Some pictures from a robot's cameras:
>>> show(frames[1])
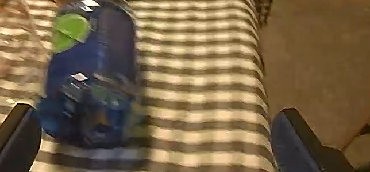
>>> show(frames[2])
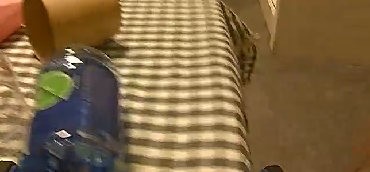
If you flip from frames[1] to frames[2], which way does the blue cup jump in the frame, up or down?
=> down
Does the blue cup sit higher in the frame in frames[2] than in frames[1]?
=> no
